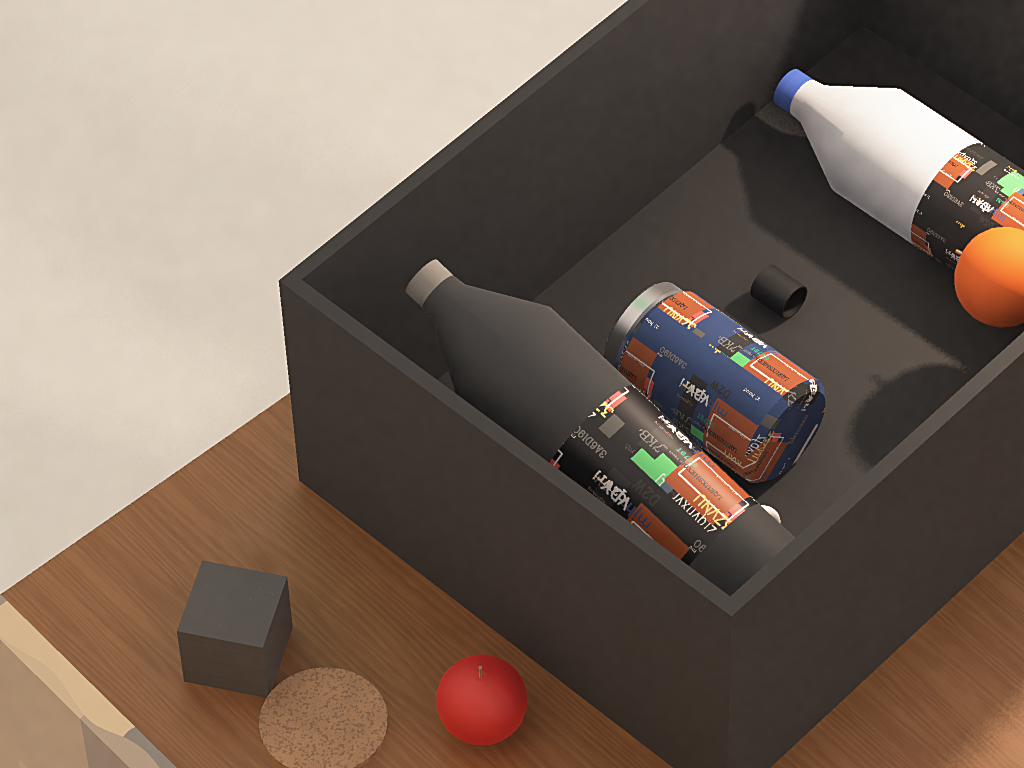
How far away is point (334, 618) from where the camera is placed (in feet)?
9.918

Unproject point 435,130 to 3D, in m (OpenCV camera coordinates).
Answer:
(-0.077, -0.255, 4.454)

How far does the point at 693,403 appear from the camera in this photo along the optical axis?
3.046 metres

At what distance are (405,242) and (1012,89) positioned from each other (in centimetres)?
52.2

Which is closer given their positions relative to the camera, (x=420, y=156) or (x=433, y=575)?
(x=433, y=575)

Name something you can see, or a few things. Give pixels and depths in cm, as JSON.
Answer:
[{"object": "cap", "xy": [778, 291], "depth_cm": 315.4}]

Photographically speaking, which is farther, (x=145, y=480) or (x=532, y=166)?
(x=145, y=480)

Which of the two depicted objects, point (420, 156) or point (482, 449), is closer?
point (482, 449)

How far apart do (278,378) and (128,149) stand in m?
0.336

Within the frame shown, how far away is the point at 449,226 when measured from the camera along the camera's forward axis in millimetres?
3035

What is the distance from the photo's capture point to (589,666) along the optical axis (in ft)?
9.645

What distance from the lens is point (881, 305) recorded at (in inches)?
125.09

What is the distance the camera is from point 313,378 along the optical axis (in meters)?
2.977

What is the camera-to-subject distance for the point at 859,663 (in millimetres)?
2958

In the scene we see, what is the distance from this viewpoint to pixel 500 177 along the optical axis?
305.1 cm

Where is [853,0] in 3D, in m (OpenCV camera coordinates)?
(0.255, -0.286, 3.311)

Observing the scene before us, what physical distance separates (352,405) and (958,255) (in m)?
0.471

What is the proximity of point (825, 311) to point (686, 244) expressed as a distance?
0.117 metres
